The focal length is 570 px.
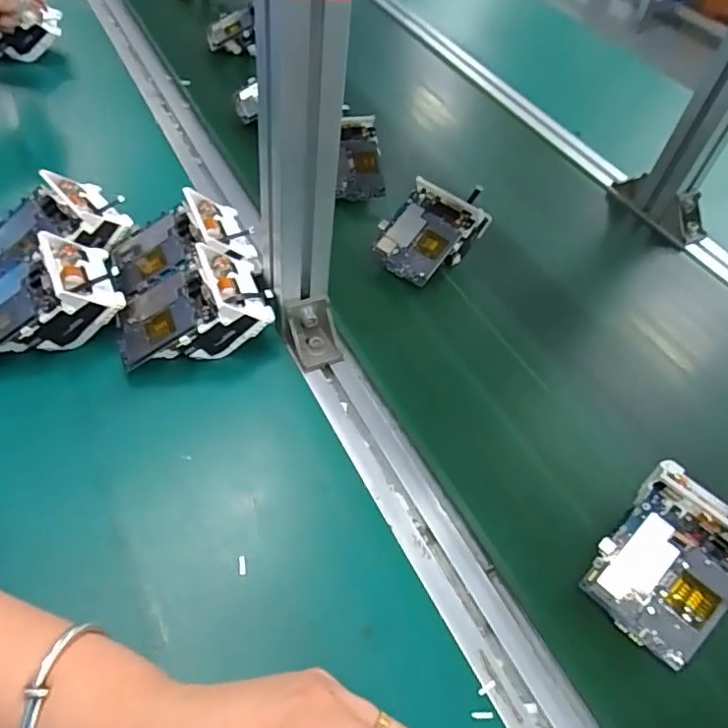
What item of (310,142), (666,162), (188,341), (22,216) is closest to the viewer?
(310,142)

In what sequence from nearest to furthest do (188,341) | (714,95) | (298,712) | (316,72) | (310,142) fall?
(298,712), (316,72), (310,142), (188,341), (714,95)

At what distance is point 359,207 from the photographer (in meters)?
0.604

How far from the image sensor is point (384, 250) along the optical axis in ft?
1.751

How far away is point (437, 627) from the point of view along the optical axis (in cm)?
34.1

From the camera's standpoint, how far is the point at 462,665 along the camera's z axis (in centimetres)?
33.1

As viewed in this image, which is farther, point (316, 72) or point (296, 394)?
point (296, 394)

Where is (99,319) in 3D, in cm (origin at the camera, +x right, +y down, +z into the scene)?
(-20.1, -3.4, 43.3)

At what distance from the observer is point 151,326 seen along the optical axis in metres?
0.432

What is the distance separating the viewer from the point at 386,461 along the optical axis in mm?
427

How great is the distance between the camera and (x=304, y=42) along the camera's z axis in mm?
313

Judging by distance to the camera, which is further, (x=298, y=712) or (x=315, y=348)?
(x=315, y=348)

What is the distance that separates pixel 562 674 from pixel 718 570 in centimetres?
11.3

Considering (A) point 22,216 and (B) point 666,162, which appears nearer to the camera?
(A) point 22,216

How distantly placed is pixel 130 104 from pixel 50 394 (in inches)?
17.36

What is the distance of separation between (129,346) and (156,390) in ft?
0.126

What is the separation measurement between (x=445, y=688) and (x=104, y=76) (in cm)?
75.9

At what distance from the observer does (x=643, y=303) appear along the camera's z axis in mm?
636

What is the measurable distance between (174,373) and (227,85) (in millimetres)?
461

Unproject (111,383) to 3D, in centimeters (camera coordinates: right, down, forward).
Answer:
(-19.1, 1.5, 43.2)

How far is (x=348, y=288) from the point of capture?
52.9 cm

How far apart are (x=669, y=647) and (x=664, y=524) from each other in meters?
0.070

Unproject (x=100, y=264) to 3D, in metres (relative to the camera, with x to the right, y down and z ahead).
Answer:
(-0.211, -0.080, 0.457)
